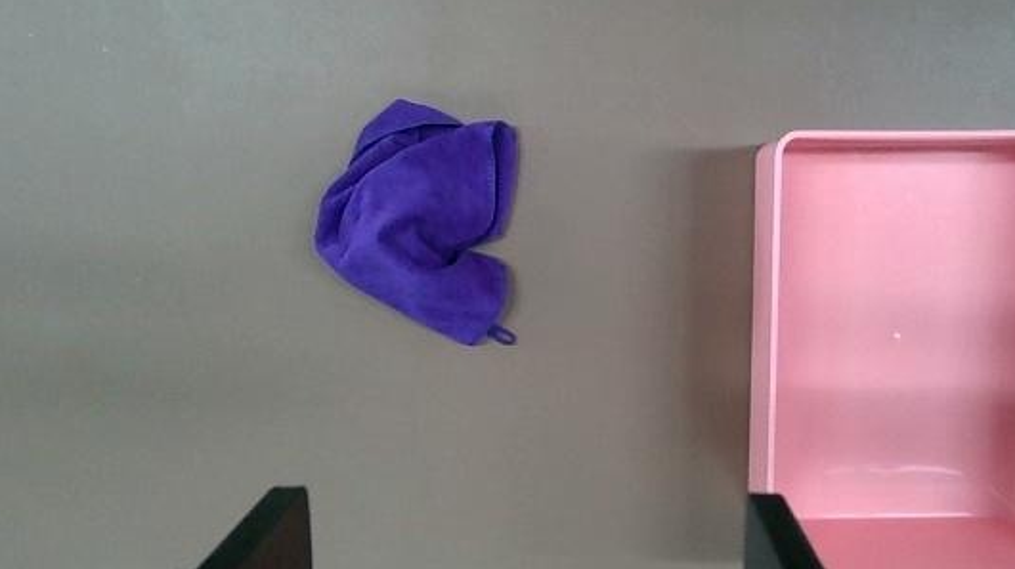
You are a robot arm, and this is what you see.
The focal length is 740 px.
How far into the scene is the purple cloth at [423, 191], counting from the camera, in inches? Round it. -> 21 in
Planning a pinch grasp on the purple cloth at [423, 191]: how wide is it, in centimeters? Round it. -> 14 cm
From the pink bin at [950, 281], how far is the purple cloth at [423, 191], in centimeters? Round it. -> 40 cm
